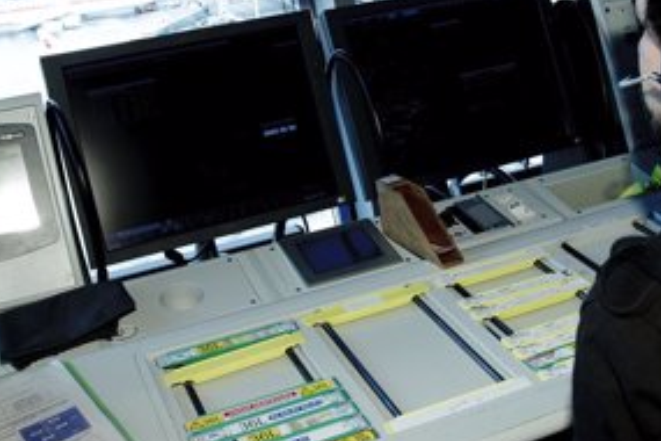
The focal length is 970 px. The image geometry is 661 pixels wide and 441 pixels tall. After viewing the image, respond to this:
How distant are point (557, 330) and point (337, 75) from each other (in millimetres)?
815

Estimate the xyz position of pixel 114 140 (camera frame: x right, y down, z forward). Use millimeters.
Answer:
(-437, -165, 2004)

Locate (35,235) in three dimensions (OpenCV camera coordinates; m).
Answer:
(-0.58, 0.03, 1.96)

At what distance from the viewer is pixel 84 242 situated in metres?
2.03

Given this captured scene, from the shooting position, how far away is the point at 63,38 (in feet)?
9.57

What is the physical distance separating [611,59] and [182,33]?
0.91m

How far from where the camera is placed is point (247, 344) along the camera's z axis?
1.72 metres

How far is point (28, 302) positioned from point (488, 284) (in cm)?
90

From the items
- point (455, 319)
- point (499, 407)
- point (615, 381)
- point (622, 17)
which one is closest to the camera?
point (615, 381)

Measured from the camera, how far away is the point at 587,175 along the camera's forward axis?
227cm

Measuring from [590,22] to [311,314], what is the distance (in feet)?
3.65

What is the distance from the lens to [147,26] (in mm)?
2994

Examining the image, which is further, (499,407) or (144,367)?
(144,367)

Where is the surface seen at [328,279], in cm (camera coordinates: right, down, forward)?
(0, 12, 194)

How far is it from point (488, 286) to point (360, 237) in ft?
1.04

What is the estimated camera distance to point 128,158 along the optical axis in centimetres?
201

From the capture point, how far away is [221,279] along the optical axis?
2049mm

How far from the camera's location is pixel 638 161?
82.5 inches

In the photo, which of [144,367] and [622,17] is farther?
[622,17]

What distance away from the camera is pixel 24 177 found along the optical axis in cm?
194

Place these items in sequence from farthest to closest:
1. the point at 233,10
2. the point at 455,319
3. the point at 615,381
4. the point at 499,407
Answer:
the point at 233,10
the point at 455,319
the point at 499,407
the point at 615,381

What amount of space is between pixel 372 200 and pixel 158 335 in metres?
0.67

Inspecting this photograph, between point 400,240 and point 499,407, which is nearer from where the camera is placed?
point 499,407
